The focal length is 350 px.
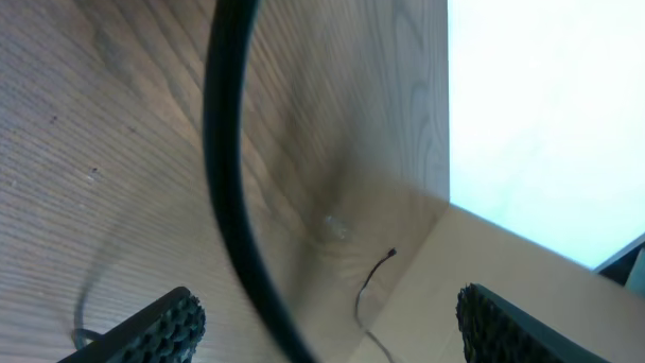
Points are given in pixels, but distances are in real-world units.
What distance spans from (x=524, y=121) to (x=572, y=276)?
1.560 feet

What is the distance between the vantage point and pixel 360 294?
0.672 meters

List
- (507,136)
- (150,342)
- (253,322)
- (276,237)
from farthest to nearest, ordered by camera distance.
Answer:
(507,136)
(253,322)
(276,237)
(150,342)

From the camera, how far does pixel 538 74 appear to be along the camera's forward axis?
441mm

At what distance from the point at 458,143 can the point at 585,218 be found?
26.5cm

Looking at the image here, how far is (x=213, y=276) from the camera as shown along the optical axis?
1.033 ft

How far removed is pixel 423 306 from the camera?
0.847 m

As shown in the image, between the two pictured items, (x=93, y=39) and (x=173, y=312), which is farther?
(x=93, y=39)

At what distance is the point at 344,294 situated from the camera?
603 mm

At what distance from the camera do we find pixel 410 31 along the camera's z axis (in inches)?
15.44

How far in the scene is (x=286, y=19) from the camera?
25.3 cm

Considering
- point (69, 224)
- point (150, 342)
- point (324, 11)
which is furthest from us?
point (324, 11)

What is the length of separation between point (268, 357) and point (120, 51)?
43.5 cm

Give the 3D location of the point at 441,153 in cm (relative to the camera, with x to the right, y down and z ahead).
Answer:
(23.7, -5.6, 68.0)

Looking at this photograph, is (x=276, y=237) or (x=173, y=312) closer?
(x=173, y=312)

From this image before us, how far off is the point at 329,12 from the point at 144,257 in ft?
0.780

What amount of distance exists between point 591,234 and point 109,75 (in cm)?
80.5

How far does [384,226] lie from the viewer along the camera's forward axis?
613 millimetres

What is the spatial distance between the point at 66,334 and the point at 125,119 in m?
0.151

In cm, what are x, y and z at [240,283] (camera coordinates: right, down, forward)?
(-8.4, 10.5, 35.2)

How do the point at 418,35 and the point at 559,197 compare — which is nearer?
the point at 418,35

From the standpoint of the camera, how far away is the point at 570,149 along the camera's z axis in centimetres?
51.1

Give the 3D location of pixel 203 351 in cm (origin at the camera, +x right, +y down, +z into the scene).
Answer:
(-12.3, 17.6, 35.3)
